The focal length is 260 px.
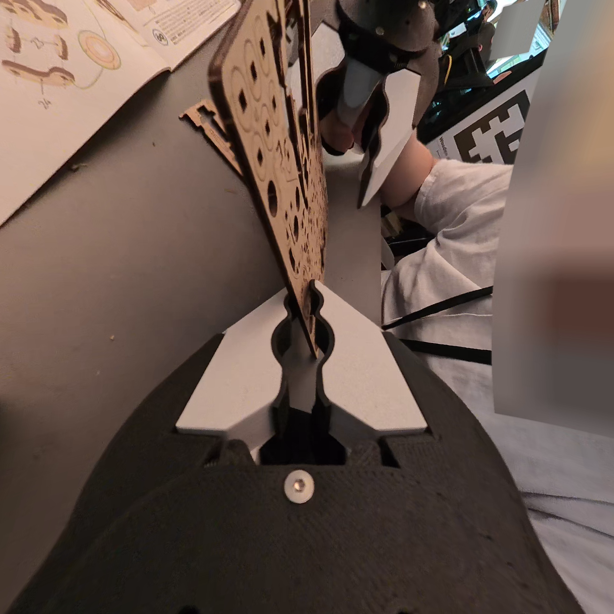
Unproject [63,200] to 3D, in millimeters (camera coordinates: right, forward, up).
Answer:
(-101, 106, 44)

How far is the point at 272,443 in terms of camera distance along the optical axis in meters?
0.15

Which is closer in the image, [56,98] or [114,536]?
[114,536]

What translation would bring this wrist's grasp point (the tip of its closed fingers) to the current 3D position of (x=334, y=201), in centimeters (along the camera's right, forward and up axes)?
(3.2, 14.0, 10.6)

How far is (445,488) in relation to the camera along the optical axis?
53 mm

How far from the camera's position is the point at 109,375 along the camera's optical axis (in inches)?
4.11

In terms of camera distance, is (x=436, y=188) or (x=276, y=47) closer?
(x=276, y=47)

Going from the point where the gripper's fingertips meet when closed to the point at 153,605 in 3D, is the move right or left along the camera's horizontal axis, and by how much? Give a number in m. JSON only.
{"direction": "left", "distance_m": 0.022}

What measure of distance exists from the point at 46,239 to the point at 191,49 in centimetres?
17.1

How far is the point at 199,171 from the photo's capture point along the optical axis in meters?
0.16

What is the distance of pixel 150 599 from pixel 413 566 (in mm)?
40

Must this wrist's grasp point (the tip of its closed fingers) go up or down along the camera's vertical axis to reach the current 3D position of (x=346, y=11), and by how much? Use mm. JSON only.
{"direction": "up", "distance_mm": 182}

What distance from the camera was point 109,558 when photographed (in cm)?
4.2

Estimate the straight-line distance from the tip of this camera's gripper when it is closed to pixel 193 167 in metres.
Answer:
0.10

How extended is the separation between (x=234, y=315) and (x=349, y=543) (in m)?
0.13

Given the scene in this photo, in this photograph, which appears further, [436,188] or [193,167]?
[436,188]

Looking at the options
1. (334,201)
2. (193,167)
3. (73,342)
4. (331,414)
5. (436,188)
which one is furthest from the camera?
(436,188)

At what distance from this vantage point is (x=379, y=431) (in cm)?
6.4

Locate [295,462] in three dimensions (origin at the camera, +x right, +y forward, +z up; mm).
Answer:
(-7, 154, -93)

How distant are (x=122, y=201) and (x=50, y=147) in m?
0.03

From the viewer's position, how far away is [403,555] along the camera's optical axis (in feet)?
0.14

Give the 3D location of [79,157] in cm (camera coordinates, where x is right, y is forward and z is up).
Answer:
(-10.1, 11.4, 6.6)

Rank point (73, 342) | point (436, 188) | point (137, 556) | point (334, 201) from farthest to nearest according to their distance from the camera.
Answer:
point (436, 188) > point (334, 201) > point (73, 342) > point (137, 556)

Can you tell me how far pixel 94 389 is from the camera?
0.10 m

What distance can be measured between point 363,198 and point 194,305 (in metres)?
0.13

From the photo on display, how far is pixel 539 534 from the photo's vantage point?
223 mm
